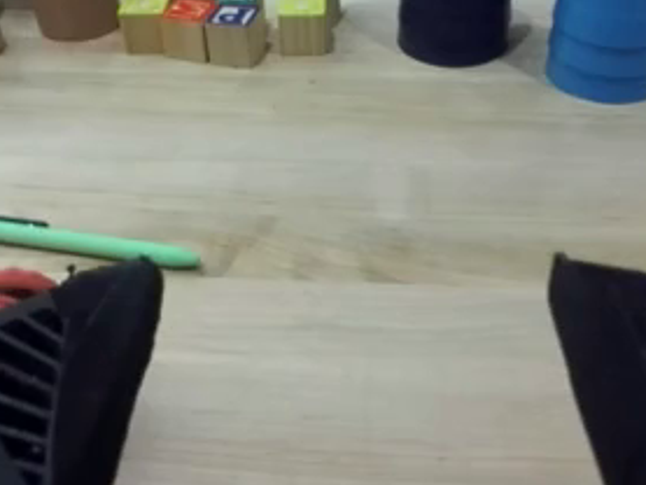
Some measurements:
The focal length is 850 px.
**Question:** How far do you reckon the spot at (92, 73) is from the spot at (180, 101), in inches?
**Answer:** Around 2.9 inches.

**Question:** Tell me the distance from the viewpoint to the spot at (92, 73). Report lengths in inches.
**Answer:** Around 21.8 inches.

**Question:** Determine the distance from the spot at (418, 201) to the spot at (434, 255). Report lengths in inches.
**Answer:** Around 1.6 inches.

